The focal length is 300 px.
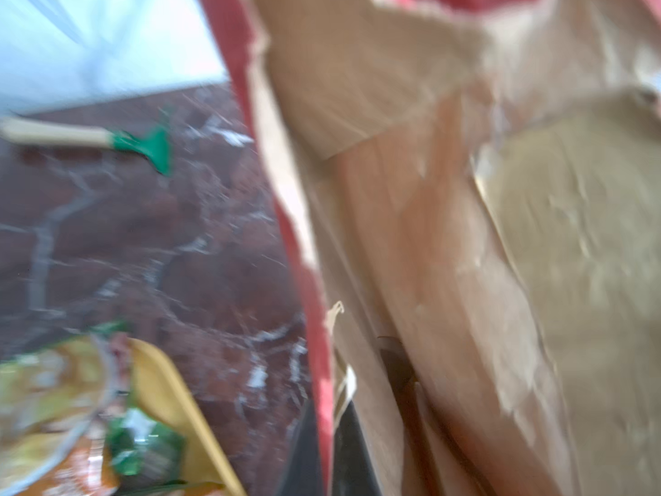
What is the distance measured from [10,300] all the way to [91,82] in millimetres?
269

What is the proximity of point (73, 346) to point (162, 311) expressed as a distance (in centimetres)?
11.3

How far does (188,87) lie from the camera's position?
431 mm

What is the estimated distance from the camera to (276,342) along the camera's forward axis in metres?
0.331

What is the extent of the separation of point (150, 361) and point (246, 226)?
0.593 feet

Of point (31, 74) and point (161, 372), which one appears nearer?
point (161, 372)

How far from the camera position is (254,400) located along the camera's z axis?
30.0cm

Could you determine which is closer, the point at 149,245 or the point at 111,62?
the point at 149,245

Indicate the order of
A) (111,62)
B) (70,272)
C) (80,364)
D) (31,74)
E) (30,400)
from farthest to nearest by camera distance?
1. (111,62)
2. (31,74)
3. (70,272)
4. (80,364)
5. (30,400)

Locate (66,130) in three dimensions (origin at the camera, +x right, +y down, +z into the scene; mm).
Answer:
(-282, -117, 322)

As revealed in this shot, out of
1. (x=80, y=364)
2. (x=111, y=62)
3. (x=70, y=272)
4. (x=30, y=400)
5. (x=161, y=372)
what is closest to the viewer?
(x=30, y=400)

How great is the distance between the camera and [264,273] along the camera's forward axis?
14.12 inches

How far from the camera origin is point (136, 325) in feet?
0.955

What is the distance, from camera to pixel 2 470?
165 millimetres

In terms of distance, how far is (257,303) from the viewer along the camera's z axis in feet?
1.119

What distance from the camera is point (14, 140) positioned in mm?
302

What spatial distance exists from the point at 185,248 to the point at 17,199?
16.0cm

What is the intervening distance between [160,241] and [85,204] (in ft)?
0.269

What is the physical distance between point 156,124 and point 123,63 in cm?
8.7

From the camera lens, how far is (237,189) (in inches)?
15.43

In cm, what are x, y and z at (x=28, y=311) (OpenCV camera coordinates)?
(-26.5, 5.2, 26.6)

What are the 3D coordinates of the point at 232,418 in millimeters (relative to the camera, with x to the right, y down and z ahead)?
(-92, 149, 288)

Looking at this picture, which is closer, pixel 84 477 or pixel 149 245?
pixel 84 477
